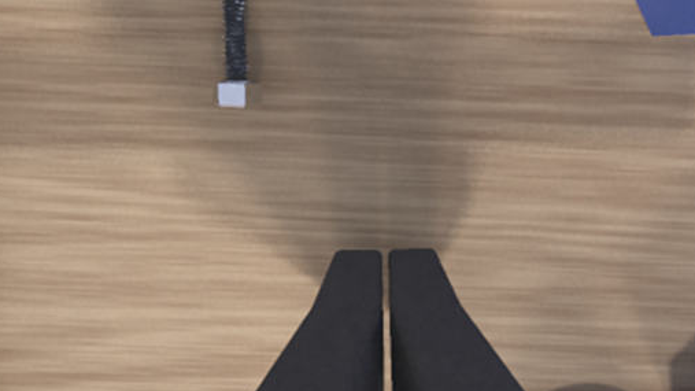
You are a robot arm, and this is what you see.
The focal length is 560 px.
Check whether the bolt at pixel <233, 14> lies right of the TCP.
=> No.
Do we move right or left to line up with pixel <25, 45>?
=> Left.
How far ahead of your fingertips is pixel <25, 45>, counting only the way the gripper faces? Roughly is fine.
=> Around 0.01 m.
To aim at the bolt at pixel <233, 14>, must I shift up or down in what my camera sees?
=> Up.
